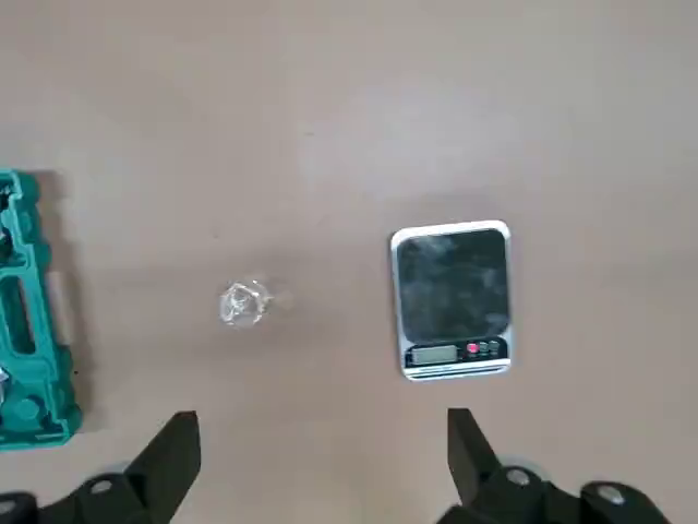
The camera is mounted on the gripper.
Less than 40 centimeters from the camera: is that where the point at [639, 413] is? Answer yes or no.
no
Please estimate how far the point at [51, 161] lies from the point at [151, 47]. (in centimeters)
18.6 centimeters
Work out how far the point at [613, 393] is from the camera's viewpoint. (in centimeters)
58.5 centimeters
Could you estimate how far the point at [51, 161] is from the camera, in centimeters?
51.8 centimeters
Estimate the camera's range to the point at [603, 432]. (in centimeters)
59.5 centimeters
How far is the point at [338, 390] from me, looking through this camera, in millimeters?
576 millimeters
